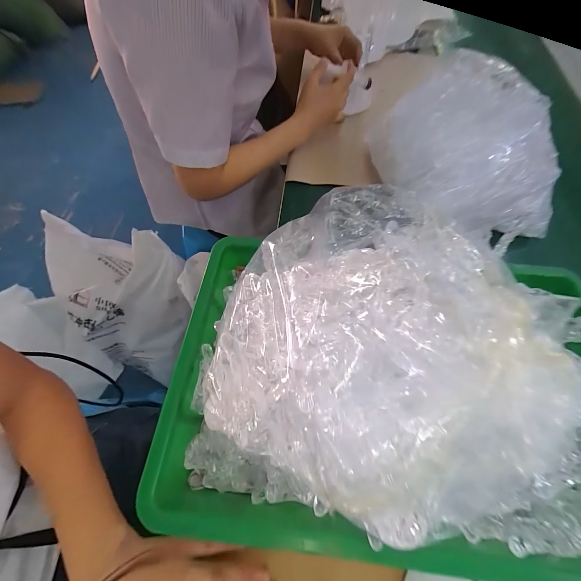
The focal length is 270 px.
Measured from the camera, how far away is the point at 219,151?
16.79 inches

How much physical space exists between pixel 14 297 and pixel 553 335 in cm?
122.0

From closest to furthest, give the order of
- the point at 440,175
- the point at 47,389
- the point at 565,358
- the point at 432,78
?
the point at 565,358
the point at 47,389
the point at 440,175
the point at 432,78

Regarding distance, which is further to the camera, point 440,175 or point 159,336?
point 159,336

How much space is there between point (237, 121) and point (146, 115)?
16.8 cm

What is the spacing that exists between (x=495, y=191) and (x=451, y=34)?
0.586 meters

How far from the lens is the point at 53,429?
0.963 feet

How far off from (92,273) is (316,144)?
69.8cm

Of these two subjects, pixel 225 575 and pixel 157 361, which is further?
pixel 157 361

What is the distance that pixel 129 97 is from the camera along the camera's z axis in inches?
14.95

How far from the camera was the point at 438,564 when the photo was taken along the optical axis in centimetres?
19.3

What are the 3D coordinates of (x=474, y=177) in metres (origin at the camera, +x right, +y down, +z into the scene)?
(0.222, -0.136, 0.326)

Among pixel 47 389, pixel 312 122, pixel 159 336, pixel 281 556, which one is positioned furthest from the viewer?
pixel 159 336

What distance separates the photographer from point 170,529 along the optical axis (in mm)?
199

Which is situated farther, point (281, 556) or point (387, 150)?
point (387, 150)

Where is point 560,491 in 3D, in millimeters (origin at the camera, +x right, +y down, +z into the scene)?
(228, 170, 227)

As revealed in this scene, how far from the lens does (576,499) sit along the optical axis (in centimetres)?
22.7

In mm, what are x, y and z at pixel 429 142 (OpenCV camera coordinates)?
(204, -217, 394)

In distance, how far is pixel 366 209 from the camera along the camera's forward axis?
10.22 inches

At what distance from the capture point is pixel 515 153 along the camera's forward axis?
1.095 ft

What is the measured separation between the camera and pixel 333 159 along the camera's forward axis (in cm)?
60.2

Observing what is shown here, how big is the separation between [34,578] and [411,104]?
72.2 cm

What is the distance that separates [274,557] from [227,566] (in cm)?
5.1
